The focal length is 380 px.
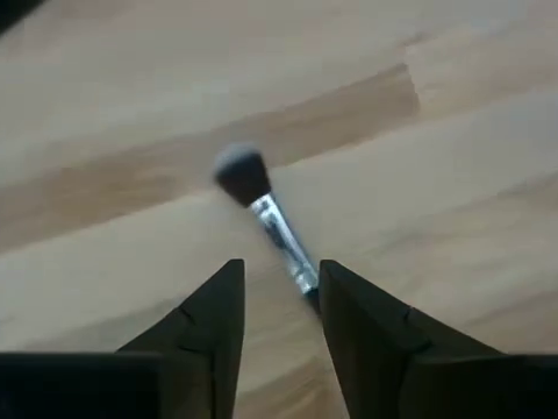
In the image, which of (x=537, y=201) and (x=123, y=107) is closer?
(x=123, y=107)

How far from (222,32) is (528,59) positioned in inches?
5.90

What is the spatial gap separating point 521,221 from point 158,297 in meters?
0.178

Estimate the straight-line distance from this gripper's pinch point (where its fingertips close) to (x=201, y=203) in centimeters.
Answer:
7.8

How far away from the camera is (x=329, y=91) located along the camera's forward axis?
182 mm

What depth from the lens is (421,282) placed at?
185 mm

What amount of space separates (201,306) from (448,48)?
180mm

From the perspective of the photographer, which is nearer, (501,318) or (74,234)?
(74,234)

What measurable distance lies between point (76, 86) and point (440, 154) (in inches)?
6.91

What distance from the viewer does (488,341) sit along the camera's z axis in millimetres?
188

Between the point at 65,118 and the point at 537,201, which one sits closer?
the point at 65,118

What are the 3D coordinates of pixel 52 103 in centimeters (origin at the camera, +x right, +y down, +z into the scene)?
(-10.5, -5.0, 16.7)

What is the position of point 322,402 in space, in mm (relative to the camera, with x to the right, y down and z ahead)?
(20, 91, 178)

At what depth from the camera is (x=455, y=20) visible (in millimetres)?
190

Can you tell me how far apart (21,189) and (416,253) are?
0.188 m

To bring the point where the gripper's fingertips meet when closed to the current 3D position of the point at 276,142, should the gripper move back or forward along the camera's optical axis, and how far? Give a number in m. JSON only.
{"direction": "forward", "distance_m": 0.069}

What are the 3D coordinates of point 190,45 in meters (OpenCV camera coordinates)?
(-0.042, -0.077, 0.175)

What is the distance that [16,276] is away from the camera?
0.163m

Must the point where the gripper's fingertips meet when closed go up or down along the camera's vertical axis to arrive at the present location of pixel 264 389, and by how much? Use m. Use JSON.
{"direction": "down", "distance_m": 0.064}

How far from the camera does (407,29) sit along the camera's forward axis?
0.187 metres

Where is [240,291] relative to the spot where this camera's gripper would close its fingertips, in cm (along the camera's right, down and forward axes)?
(-1.1, -0.1, -2.4)

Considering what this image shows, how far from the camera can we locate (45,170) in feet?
0.545

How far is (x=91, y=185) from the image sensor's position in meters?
0.168

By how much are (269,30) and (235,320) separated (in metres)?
0.147

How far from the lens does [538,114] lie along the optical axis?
0.193m
